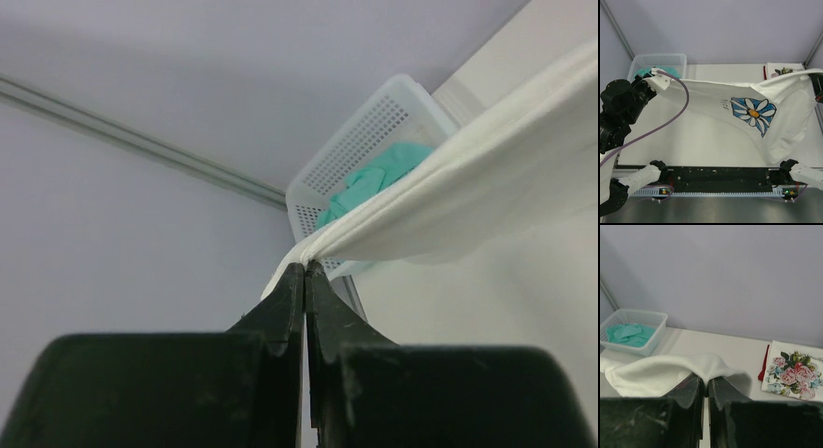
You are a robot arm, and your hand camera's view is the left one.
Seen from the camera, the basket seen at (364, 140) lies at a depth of 736 mm.
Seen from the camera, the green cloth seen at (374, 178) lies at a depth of 701 mm.
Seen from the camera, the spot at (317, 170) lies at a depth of 779 mm.
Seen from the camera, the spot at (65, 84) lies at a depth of 558 mm.
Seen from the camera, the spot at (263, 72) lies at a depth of 619 mm.
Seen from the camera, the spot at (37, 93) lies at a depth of 546 mm.
